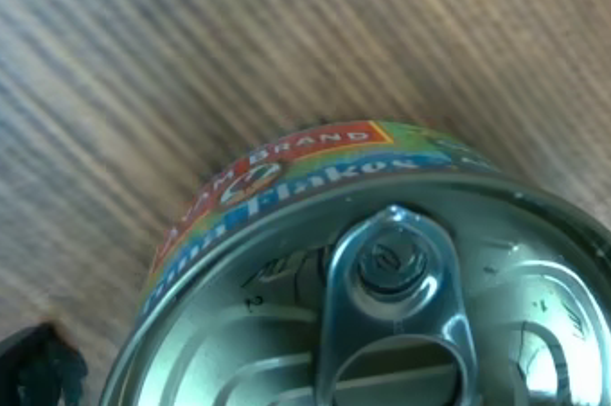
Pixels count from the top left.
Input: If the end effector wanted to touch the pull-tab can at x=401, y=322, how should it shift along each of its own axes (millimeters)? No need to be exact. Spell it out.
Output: right by nine millimetres; up by twenty millimetres; back by fourteen millimetres
